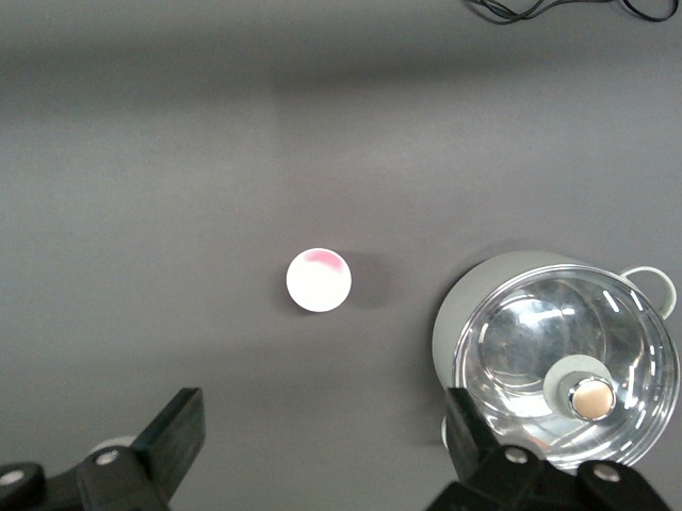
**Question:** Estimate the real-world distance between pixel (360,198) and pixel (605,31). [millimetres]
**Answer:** Close to 383 millimetres.

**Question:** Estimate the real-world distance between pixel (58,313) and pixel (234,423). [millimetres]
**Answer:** Close to 299 millimetres.

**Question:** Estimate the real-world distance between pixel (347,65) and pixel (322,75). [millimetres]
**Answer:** Close to 36 millimetres.

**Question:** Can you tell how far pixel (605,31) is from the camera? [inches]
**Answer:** 20.8 inches from the camera.

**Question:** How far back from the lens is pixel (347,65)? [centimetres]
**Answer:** Looks like 54.2 centimetres.

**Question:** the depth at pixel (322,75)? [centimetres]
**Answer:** I'd estimate 54.5 centimetres.

